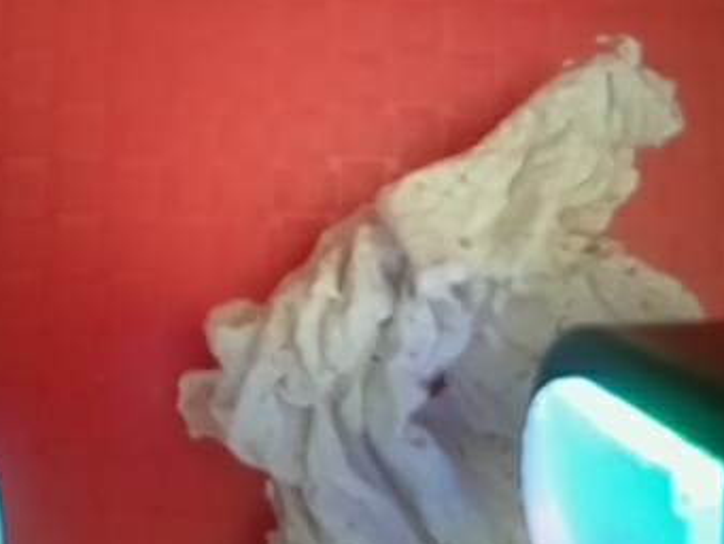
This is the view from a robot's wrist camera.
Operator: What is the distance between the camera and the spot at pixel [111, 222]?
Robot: 9.9cm
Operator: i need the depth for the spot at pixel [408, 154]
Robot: 10.6cm
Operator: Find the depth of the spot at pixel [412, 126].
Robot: 10.6cm
